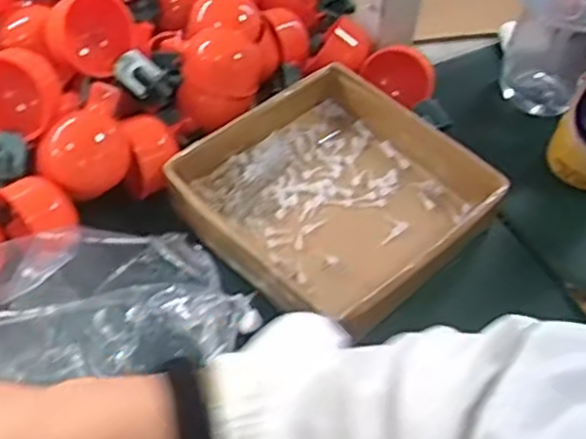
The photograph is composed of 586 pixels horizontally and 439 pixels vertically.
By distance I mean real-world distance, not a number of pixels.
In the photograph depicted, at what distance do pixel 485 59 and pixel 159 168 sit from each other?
0.347m

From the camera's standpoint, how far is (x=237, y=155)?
23.73 inches

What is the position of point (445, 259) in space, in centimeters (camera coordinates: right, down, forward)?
(10.9, 2.9, 54.0)

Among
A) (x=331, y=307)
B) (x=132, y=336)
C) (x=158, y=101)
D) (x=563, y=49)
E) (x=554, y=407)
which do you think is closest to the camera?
(x=554, y=407)

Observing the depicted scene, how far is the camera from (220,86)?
1.932ft

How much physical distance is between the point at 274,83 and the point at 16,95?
0.721ft

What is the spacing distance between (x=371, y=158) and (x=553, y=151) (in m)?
0.158

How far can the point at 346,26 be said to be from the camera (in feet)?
2.136

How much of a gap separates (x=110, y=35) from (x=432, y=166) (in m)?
0.275

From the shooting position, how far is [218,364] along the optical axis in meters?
0.382

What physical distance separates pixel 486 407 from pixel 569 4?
369 mm

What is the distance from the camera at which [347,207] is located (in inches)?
23.10

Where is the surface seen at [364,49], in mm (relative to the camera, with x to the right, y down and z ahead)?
(63, -149, 658)

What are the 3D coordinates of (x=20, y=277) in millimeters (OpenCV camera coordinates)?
(-178, 38, 491)

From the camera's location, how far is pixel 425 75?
2.069 feet

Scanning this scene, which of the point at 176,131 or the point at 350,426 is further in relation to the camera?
the point at 176,131

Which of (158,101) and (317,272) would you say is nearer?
(317,272)

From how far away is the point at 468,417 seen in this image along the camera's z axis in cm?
35.1

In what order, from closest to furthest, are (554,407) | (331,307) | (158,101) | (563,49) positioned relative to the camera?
1. (554,407)
2. (331,307)
3. (158,101)
4. (563,49)

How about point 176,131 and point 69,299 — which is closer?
point 69,299

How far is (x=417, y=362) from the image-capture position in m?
0.378

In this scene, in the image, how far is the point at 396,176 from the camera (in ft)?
1.983

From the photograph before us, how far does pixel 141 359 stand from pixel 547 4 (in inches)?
16.37
